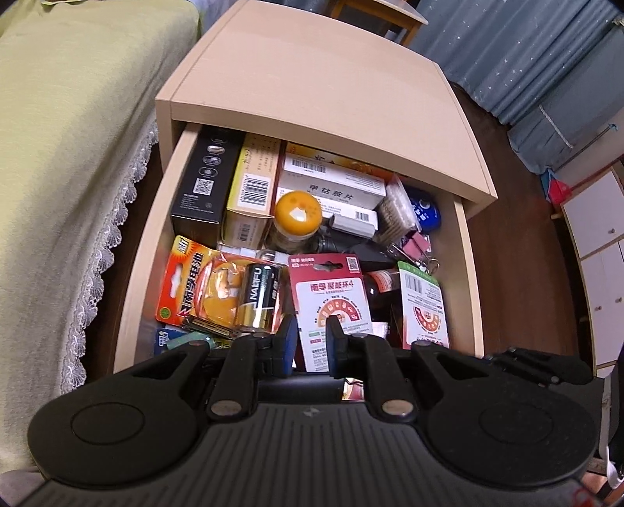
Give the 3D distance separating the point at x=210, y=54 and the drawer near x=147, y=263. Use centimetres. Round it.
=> about 25 cm
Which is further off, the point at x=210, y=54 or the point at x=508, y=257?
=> the point at x=508, y=257
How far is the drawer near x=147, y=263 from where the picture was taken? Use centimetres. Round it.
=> about 21 cm
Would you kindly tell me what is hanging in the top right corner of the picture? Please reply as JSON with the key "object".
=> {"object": "blue curtain"}
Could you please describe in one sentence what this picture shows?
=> A black gripper is positioned over an open, light wood drawer crammed with small boxes, packages and household items, beside a bed with a pale green cover.
